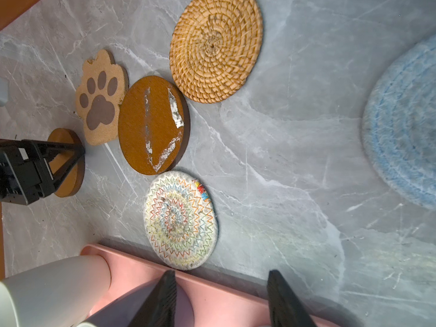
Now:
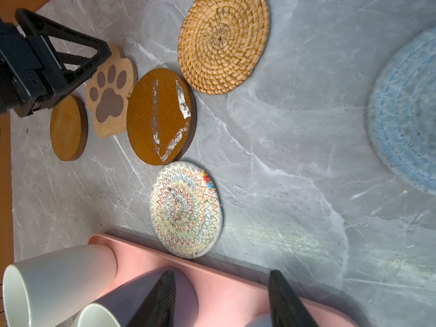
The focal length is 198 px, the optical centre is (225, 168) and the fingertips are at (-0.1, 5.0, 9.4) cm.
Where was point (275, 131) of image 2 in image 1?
[270, 142]
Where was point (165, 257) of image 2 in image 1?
[159, 268]
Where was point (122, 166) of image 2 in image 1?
[114, 175]
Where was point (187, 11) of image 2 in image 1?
[178, 17]
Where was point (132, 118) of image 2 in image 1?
[124, 126]
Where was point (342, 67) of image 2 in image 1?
[337, 78]
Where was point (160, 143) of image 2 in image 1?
[152, 152]
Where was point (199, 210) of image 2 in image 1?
[194, 221]
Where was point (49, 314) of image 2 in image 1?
out of view
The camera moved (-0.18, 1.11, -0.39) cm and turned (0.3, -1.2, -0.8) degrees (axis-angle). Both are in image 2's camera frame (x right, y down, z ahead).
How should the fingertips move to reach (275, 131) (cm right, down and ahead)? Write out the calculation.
Match in image 1: (270, 142)
Lens distortion: small, but non-square pixels can throw off triangulation
Depth: about 18.2 cm
Right of the camera: about 4.7 cm
Down from the camera: about -3.1 cm
Offset = (right, down, depth) - fingertips = (4.7, -3.1, 18.2) - (-0.1, 5.0, 9.4) = (4.8, -8.1, 8.8) cm
Is that point where the fingertips would close? no
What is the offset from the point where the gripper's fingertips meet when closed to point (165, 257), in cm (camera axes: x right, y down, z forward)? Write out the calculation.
Match in image 1: (159, 268)
Lens distortion: small
Corrected for the turn = (159, 268) rotated by (-0.3, 1.2, 0.8) degrees = (162, 268)
Disparity in y = 268 - 257 = 11 px
Pixels from centre = 268 - 168 = 100 px
Depth = (focal length * move down - pixels from centre * move ahead) / disparity = (198 * 1.11 - 100 * (-0.39)) / 11 = (219.78 - (-39)) / 11 = 258.78 / 11 = 23.5 cm
Right of the camera: about -7.1 cm
Down from the camera: about 9.9 cm
Offset = (right, down, depth) - fingertips = (-7.1, 9.9, 23.5) - (-0.1, 5.0, 9.4) = (-7.0, 4.9, 14.1) cm
Is that point where the fingertips would close? no
